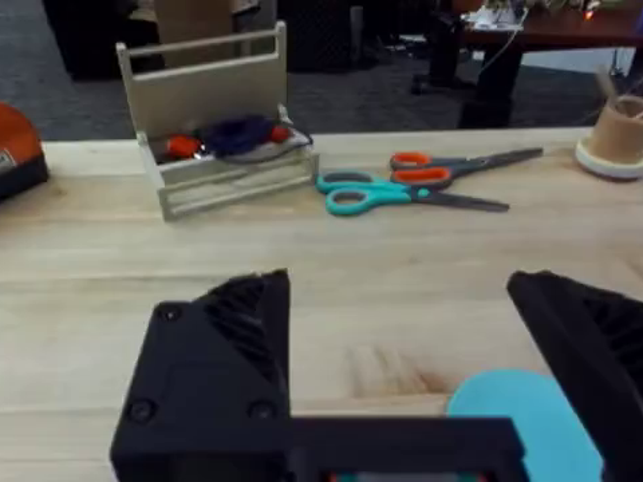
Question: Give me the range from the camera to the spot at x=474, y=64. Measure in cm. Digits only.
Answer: 306.6

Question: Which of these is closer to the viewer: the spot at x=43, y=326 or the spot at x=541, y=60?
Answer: spot at x=43, y=326

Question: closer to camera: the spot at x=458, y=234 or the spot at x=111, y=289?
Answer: spot at x=111, y=289

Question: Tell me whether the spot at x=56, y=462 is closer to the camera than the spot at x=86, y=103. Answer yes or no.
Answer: Yes

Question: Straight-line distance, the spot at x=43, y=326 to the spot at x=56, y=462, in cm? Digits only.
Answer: 13.0

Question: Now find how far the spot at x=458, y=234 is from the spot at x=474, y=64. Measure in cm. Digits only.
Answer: 288.0

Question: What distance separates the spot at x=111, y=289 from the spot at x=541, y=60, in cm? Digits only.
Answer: 333.2

